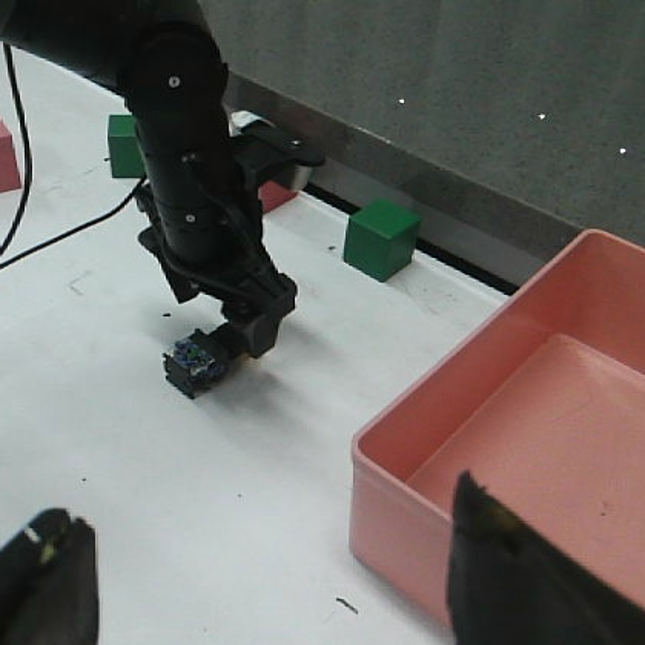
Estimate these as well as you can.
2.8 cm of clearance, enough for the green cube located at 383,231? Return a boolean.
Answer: False
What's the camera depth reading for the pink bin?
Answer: Maybe 58.6 cm.
